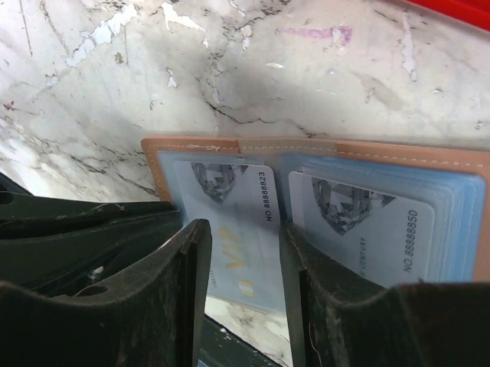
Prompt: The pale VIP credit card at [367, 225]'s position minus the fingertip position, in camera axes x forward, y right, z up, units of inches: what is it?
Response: (-1.0, 1.8, 0.1)

